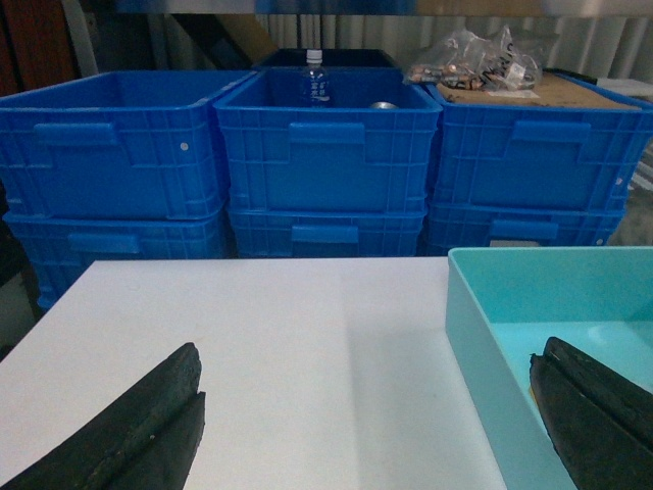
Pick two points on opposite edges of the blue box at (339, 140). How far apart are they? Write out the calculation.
Physical span: about 28.5 cm
Edges: (225, 140), (431, 140)
Apparent span = 431 - 225 = 206 px
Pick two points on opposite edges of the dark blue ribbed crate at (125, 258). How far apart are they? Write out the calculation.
Physical span: about 30.0 cm
Edges: (29, 260), (225, 257)
Apparent span = sqrt((225 - 29)^2 + (260 - 257)^2) = 196 px
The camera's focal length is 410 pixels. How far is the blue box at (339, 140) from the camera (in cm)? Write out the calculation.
Depth = focal length * physical span / apparent span = 410 * 28.5 / 206 = 56.7 cm
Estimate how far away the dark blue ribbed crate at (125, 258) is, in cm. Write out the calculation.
Depth = focal length * physical span / apparent span = 410 * 30.0 / 196 = 62.8 cm
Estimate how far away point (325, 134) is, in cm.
54.9
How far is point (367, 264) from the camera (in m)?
0.60
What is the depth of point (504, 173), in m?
0.63
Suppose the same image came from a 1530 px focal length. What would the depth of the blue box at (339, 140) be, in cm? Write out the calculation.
Depth = focal length * physical span / apparent span = 1530 * 28.5 / 206 = 211.7 cm
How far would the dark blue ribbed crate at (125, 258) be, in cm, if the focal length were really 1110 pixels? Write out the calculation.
Depth = focal length * physical span / apparent span = 1110 * 30.0 / 196 = 169.9 cm
